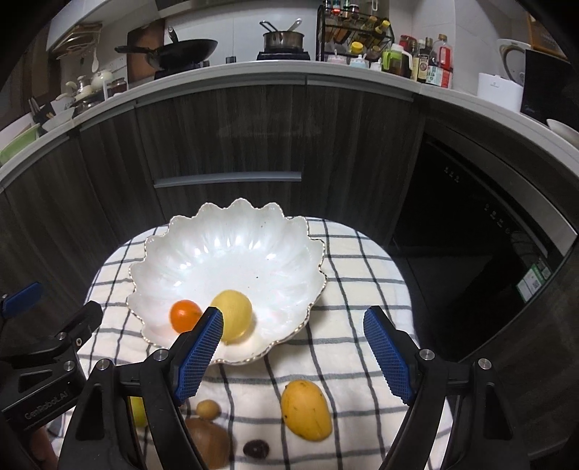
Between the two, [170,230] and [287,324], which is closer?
[287,324]

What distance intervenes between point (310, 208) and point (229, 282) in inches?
22.58

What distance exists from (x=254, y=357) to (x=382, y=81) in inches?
29.17

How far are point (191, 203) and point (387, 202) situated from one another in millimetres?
777

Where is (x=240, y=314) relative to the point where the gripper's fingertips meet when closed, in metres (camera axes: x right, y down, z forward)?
(-0.062, 0.039, 0.117)

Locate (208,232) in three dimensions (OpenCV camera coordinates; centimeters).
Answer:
(-15.1, -3.0, 37.9)

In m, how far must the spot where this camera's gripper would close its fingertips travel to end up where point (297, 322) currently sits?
0.118

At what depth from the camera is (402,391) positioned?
6.3 centimetres

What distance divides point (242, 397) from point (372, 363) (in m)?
0.168

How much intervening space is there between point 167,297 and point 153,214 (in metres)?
0.725

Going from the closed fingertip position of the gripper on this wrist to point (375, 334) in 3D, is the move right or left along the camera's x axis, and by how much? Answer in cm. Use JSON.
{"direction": "right", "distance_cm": 3.8}

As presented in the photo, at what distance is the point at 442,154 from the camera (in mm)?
501

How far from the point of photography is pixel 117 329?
257mm

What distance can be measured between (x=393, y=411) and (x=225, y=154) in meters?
0.795

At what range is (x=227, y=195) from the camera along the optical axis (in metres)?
0.798

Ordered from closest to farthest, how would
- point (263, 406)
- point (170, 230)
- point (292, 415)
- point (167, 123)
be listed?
point (292, 415), point (263, 406), point (170, 230), point (167, 123)

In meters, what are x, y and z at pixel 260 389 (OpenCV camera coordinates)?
(-0.040, 0.168, 0.228)

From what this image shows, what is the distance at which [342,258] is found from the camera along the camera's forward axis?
15.20 inches

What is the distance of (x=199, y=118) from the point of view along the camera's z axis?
1.925 ft

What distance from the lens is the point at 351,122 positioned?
24.04 inches

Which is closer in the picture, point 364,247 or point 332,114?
point 364,247

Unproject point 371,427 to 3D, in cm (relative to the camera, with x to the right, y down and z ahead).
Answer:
(9.1, 20.7, 18.6)

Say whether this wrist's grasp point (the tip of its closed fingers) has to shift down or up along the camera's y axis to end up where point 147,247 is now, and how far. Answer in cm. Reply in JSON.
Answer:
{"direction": "up", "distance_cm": 4.0}

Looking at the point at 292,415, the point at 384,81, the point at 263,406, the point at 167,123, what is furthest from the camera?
the point at 167,123

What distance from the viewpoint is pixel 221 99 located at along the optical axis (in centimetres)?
55.3

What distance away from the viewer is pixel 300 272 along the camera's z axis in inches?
12.82

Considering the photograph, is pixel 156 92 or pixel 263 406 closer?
pixel 263 406
